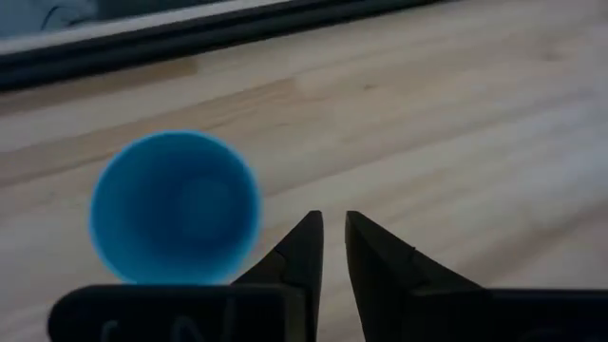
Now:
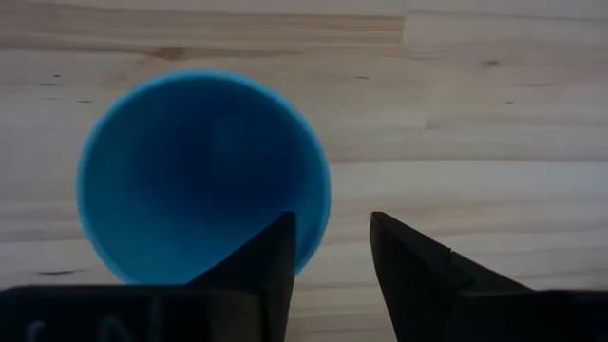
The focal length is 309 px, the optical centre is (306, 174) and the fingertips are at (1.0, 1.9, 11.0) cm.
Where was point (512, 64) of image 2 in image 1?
[382, 83]
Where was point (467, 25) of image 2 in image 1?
[340, 68]
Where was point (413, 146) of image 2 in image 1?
[336, 160]
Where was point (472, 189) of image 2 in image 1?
[392, 179]
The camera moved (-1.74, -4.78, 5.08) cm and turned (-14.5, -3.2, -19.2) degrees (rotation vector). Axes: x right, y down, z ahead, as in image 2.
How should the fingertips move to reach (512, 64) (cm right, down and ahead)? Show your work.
In image 1: (382, 83)
Lens distortion: small
Corrected for the turn = (382, 83) rotated by (14.5, 3.2, 19.2) degrees = (453, 27)
Shift in x = 453 - 512 = -59 px
Pixels from centre = 453 - 306 = 147 px
Depth = (focal length * move right - pixels from centre * move ahead) / shift = (309 * (-1.74) - 147 * 5.08) / (-59) = (-537.66 - 746.76) / (-59) = -1284.42 / (-59) = 21.8 cm
Right of the camera ≈ 14.8 cm
Down from the camera ≈ -7.8 cm
From the fingertips = (right, down, depth) - fingertips = (14.8, -7.8, 21.8) - (1.0, 1.9, 11.0) = (13.8, -9.7, 10.8) cm
Between the fingers? no
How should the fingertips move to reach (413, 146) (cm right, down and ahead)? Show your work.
In image 1: (336, 160)
Lens distortion: small
Corrected for the turn = (336, 160) rotated by (14.5, 3.2, 19.2) degrees = (371, 95)
Shift in y = 95 - 146 = -51 px
Pixels from centre = 95 - 174 = -79 px
Depth = (focal length * move down - pixels from centre * move ahead) / shift = (309 * (-4.78) - (-79) * 5.08) / (-51) = (-1477.02 - (-401.32)) / (-51) = -1075.7 / (-51) = 21.1 cm
Right of the camera = (x - centre x) * depth / focal length = (413 - 306) * 21.1 / 309 = 7.3 cm
Down from the camera = (y - centre y) * depth / focal length = (146 - 174) * 21.1 / 309 = -1.9 cm
From the fingertips = (right, down, depth) - fingertips = (7.3, -1.9, 21.1) - (1.0, 1.9, 11.0) = (6.3, -3.8, 10.1) cm
Between the fingers? no
